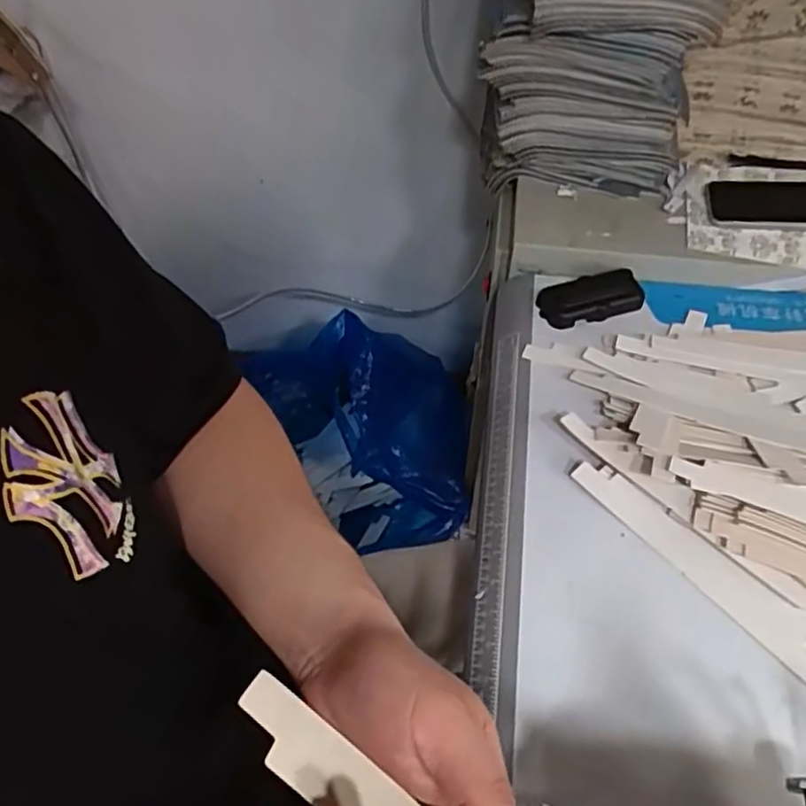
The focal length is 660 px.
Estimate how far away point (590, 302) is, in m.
0.697
